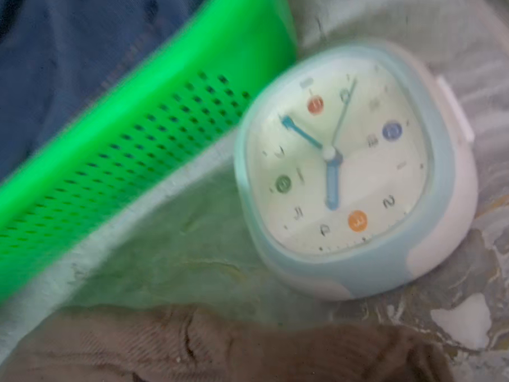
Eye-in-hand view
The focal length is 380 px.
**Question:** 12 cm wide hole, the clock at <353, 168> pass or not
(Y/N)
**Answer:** Y

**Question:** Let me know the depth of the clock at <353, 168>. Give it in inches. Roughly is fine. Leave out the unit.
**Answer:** 6

